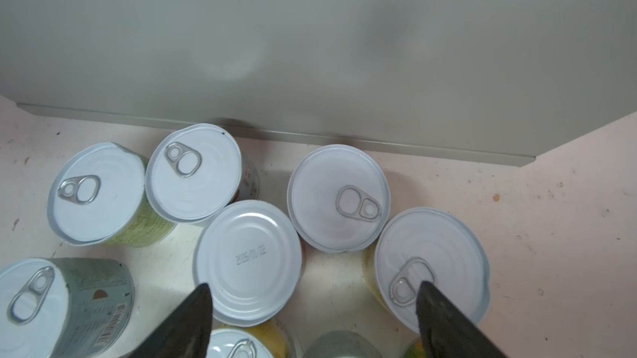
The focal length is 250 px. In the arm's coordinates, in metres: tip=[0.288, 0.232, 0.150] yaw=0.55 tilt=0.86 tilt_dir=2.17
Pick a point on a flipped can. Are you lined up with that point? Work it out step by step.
Flipped can: at (98, 206)
Where the gripper would land, going straight down: (318, 277)
Gap right in the picture ≈ -0.165 m
Gap up in the picture ≈ 0.050 m
Picture right, in the arm's axes = (cos(yaw), sin(yaw)) = (cos(0.55), sin(0.55)) = (0.853, 0.523)
Picture up, in the arm's axes = (-sin(yaw), cos(yaw)) = (-0.523, 0.853)
Move = gap right × picture right + gap up × picture up = -0.165 × (0.853, 0.523) + 0.050 × (-0.523, 0.853) = (-0.167, -0.044) m
Goal = tip + move = (0.288, 0.232) + (-0.167, -0.044) = (0.121, 0.188) m
Distance to move = √((-0.167)² + (-0.044)²) = 0.173 m
Lined up (within 0.02 m)? 0.173 ≥ 0.02, so no
